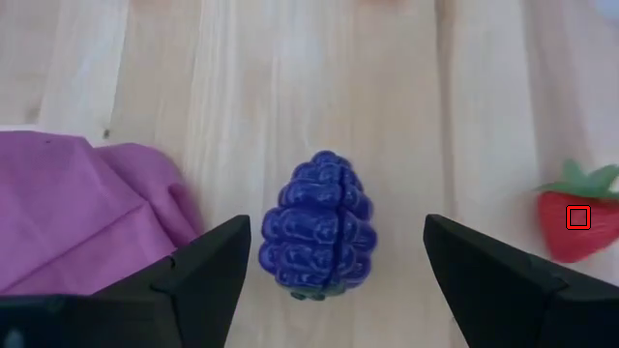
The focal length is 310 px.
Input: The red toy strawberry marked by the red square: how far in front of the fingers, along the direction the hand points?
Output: 2.0 centimetres
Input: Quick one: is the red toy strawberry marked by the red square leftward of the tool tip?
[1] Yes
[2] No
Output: 2
